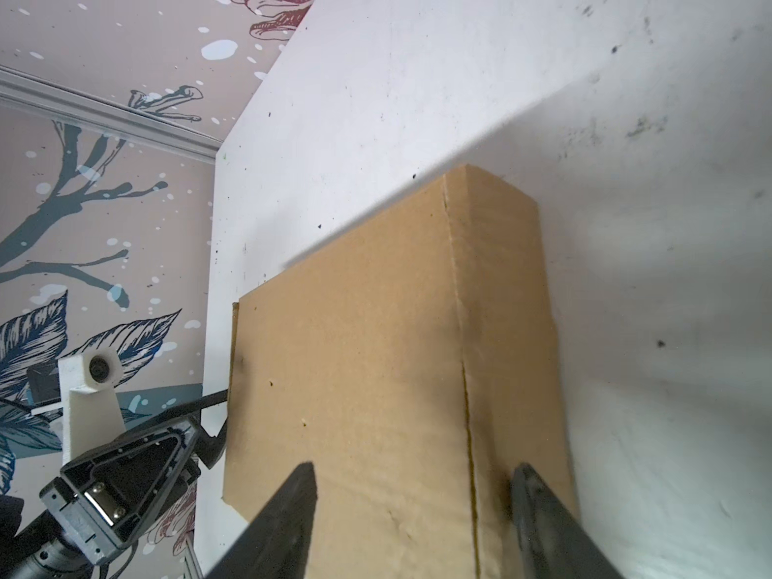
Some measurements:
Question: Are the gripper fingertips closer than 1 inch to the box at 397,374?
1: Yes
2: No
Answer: 2

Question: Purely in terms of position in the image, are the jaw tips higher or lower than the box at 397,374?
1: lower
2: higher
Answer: 1

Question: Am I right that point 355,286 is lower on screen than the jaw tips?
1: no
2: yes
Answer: 1

